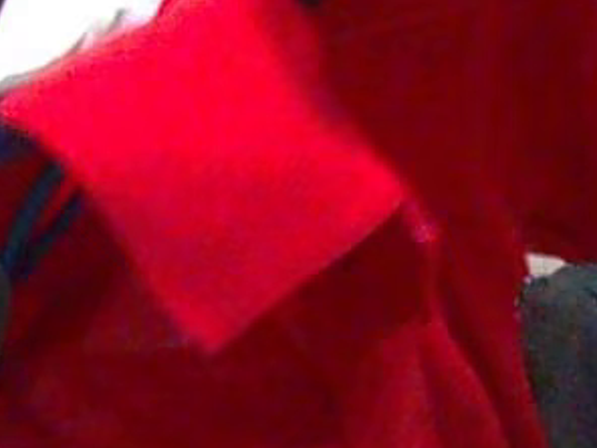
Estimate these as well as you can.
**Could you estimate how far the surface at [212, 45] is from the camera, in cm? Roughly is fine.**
I'd estimate 16 cm.

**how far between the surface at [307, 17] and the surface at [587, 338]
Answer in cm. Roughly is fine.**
About 14 cm apart.

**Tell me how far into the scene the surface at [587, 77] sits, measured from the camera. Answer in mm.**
The camera is 290 mm from the surface at [587, 77].

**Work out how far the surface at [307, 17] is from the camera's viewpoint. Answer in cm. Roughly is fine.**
Estimated at 21 cm.

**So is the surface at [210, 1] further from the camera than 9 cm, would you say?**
yep

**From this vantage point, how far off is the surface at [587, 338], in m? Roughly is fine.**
The depth is 0.09 m.

